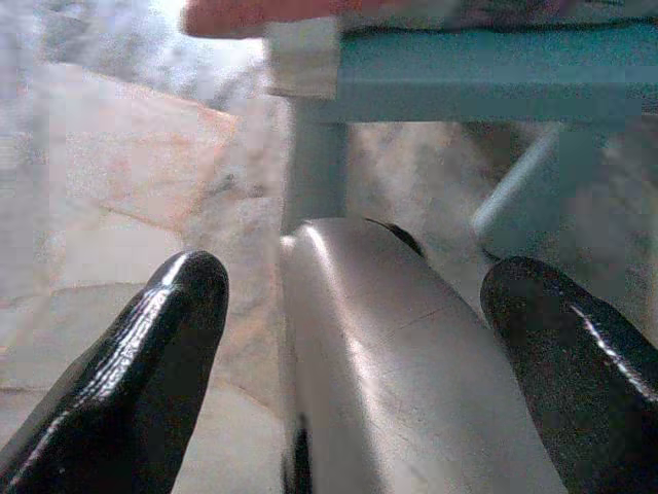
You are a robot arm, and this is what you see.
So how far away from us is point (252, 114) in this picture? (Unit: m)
About 0.682 meters

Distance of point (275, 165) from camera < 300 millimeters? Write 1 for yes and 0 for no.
0

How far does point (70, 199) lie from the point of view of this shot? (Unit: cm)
About 60.4 centimeters

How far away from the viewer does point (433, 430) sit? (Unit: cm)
About 10.0 centimeters

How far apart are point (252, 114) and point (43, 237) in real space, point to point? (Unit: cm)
About 35.2 centimeters

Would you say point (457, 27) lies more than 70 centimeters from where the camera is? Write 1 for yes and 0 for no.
0

